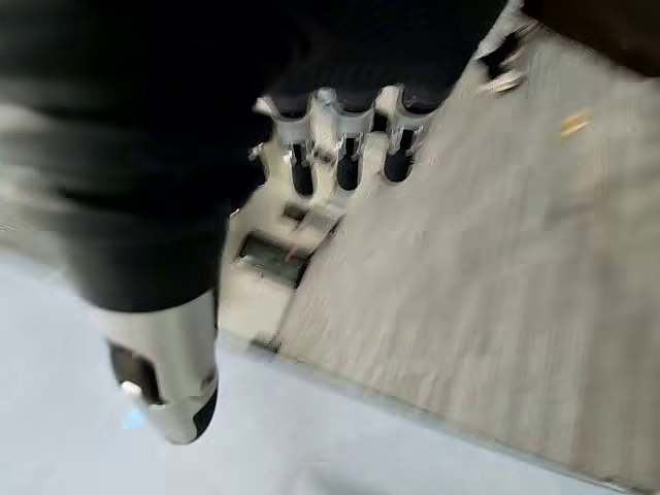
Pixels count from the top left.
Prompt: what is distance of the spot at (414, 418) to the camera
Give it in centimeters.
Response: The distance from the camera to the spot at (414, 418) is 54 cm.

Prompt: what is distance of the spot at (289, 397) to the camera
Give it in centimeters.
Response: The distance from the camera to the spot at (289, 397) is 52 cm.

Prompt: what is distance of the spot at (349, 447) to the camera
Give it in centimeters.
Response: The distance from the camera to the spot at (349, 447) is 51 cm.

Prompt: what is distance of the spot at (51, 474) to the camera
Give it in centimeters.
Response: The distance from the camera to the spot at (51, 474) is 45 cm.

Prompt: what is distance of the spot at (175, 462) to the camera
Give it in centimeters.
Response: The distance from the camera to the spot at (175, 462) is 48 cm.

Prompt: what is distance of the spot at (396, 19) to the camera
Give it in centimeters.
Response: The distance from the camera to the spot at (396, 19) is 6 cm.

